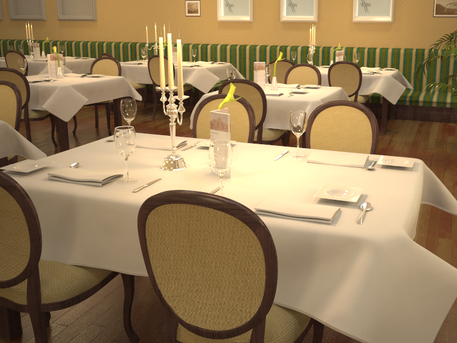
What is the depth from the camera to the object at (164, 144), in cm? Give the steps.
Opposite edges: (136, 139), (185, 144)
Actual size across the line of sight ≈ 26.7 cm
Size in pixels = √((185 − 136)² + (144 − 139)²) = 49 px
Focal length ≈ 500 px
Distance = focal length × actual size / size in pixels = 500 × 26.7 / 49 = 272.4 cm
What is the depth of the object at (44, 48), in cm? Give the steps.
Opposite edges: (47, 37), (43, 58)
Actual size across the line of sight ≈ 38.7 cm
Size in pixels = √((47 − 43)² + (58 − 37)²) = 21 px
Distance = focal length × actual size / size in pixels = 500 × 38.7 / 21 = 921.4 cm
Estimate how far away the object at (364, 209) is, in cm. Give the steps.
Opposite edges: (369, 202), (356, 223)
Actual size across the line of sight ≈ 8.6 cm
Size in pixels = √((369 − 356)² + (223 − 202)²) = 25 px
Distance = focal length × actual size / size in pixels = 500 × 8.6 / 25 = 172.0 cm
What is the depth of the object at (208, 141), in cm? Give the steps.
Opposite edges: (197, 143), (236, 143)
Actual size across the line of sight ≈ 20.8 cm
Size in pixels = 236 − 197 = 39 px
Distance = focal length × actual size / size in pixels = 500 × 20.8 / 39 = 266.7 cm
